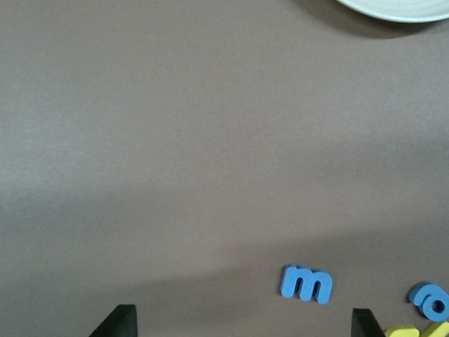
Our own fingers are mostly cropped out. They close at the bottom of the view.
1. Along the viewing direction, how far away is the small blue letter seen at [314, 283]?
0.269 metres
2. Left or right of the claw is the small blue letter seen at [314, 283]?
right
